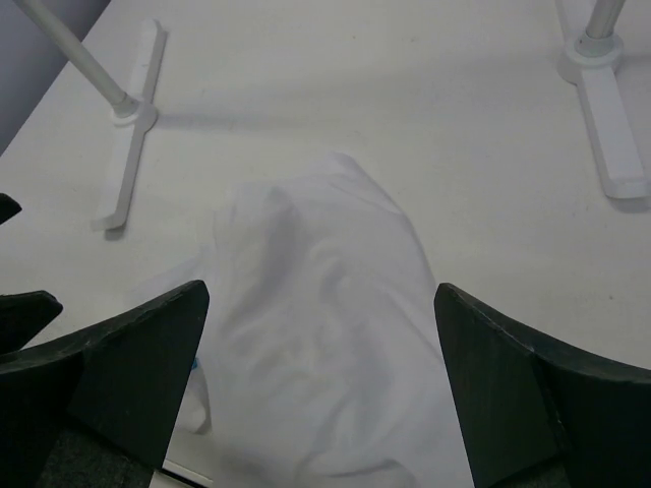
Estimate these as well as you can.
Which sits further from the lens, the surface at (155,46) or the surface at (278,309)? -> the surface at (155,46)
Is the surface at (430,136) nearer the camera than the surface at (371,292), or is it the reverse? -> the surface at (371,292)
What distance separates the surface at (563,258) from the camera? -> 36.9 cm
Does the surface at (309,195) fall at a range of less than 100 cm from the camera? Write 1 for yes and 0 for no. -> 1
